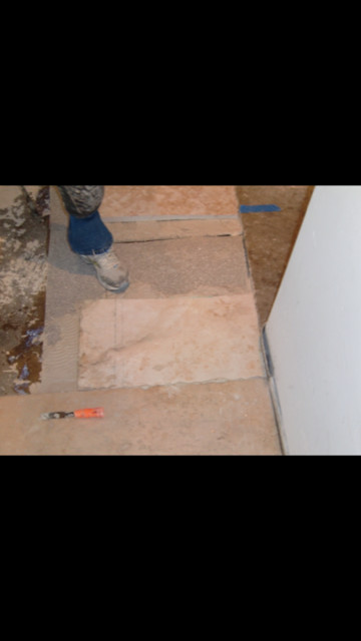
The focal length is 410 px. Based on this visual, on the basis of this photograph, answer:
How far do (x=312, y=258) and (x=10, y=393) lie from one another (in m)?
1.33

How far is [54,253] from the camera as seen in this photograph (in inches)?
79.9

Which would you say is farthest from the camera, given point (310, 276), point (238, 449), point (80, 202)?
point (238, 449)

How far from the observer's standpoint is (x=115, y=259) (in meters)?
1.79

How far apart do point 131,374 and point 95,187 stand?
784 millimetres

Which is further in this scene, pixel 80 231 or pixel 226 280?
pixel 226 280

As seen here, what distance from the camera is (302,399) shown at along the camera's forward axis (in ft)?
4.23

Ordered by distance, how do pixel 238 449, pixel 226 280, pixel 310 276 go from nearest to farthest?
pixel 310 276, pixel 238 449, pixel 226 280

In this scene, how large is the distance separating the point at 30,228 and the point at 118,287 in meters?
0.63

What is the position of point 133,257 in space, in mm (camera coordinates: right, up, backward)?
(-231, 310, -2023)

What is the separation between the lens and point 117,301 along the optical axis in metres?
1.90

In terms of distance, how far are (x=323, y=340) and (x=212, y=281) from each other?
3.25 ft

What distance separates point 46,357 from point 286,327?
1.03 metres

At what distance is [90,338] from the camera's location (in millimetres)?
1815

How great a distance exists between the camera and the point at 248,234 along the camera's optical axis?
2.18 m

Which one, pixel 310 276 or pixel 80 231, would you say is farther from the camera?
pixel 80 231

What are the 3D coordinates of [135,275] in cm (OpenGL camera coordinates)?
(-22, 22, -197)

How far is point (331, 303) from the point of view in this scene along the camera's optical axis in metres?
0.97

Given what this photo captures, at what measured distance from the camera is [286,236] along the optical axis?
2.19 meters

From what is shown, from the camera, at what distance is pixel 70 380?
175cm

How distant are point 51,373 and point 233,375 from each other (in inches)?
30.7

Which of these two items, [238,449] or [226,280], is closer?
[238,449]

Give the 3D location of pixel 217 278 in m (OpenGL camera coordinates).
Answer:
(0.18, 0.20, -1.98)
